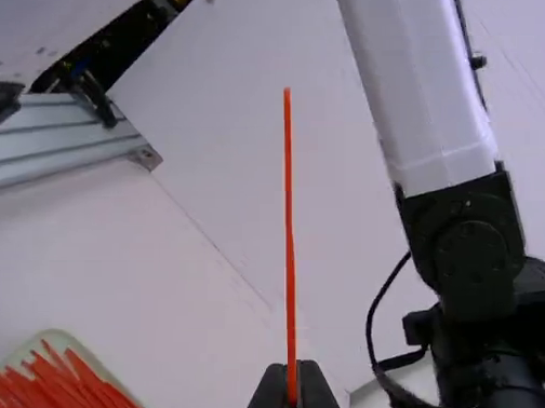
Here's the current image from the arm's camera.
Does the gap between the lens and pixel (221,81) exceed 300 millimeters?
Yes.
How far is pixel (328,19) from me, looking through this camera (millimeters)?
704 millimeters.
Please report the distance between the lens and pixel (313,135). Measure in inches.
29.5 inches.
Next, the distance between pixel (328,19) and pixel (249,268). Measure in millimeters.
466 millimeters.
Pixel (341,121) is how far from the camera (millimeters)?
736 millimeters.
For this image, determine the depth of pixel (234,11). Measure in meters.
0.728 meters.
